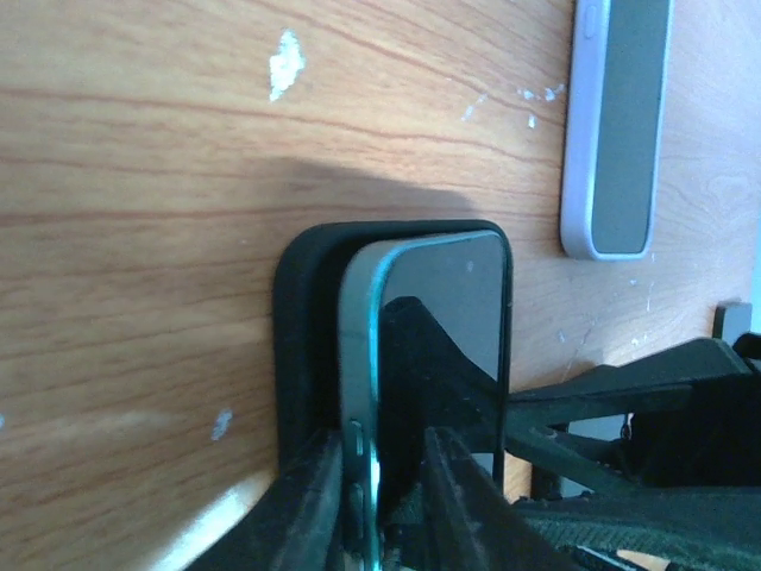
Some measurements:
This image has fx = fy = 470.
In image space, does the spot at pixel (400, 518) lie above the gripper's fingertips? No.
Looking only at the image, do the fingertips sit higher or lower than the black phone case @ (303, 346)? Lower.
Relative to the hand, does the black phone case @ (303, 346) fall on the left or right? Left.
